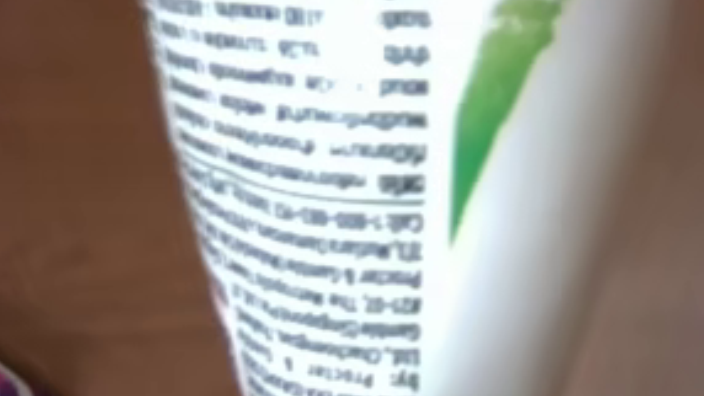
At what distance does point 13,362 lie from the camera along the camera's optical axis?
499mm

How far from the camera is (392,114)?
50 millimetres

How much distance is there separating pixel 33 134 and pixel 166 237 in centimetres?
14.8

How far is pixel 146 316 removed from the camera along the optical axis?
47.7 centimetres

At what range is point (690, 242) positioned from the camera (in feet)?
1.248

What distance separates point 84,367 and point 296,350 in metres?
0.457

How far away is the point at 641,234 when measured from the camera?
391 millimetres

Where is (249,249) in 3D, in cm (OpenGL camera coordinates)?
(-0.7, -0.4, -5.7)

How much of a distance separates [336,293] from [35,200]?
533 mm

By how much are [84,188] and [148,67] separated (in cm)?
9.2

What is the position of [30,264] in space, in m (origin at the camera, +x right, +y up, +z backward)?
(-0.207, -0.044, -0.525)

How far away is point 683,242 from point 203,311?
26.5cm

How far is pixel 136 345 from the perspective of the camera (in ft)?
1.547

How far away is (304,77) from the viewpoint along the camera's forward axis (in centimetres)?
5.0

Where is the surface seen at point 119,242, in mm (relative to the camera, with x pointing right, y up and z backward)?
(-144, -28, -506)

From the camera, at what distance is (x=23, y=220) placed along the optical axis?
0.543 meters

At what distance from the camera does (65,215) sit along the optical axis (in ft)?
1.743
